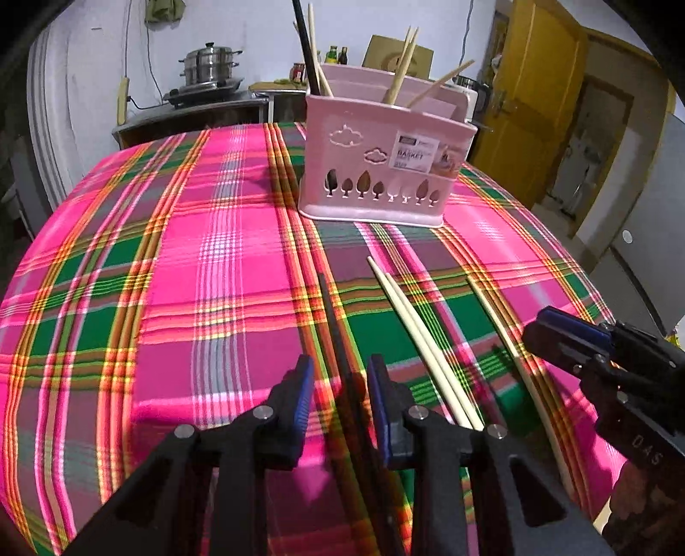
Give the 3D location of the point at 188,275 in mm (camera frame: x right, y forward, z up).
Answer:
(-108, 167, 13)

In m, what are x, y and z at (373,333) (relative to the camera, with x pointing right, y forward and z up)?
(0.021, 0.158, -0.024)

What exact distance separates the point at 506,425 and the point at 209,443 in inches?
6.23

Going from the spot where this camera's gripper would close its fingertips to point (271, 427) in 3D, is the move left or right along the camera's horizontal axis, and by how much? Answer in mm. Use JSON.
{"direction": "left", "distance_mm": 21}

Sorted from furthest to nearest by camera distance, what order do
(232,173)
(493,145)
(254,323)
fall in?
1. (493,145)
2. (232,173)
3. (254,323)

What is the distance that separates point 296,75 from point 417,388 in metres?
1.565

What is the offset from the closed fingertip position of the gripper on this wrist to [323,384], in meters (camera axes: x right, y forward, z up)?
(-0.008, 0.003, -0.013)

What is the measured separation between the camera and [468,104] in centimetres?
17.6

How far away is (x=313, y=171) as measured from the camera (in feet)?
0.657

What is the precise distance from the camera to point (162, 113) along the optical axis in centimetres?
72.5

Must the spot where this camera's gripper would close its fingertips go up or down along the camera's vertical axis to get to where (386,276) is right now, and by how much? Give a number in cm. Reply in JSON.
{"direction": "up", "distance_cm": 4.7}

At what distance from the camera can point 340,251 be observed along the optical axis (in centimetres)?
20.2

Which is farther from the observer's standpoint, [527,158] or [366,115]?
[527,158]

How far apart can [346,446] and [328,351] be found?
54 mm

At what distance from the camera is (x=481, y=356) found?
6.07 inches

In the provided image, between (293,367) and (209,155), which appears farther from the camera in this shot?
(209,155)

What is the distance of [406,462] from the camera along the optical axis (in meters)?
0.063

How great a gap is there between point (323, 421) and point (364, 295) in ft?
0.286

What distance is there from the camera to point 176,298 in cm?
15.4

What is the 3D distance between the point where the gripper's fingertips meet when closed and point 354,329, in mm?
32

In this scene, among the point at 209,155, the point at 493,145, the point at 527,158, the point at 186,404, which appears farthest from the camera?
the point at 527,158

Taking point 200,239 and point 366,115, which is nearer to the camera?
point 366,115

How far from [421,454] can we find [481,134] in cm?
158.0

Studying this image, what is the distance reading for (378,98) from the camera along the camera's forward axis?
0.606 feet

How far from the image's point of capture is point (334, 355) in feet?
0.476

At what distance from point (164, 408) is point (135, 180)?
33.0 cm

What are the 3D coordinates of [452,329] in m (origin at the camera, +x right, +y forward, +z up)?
(0.077, 0.166, -0.024)
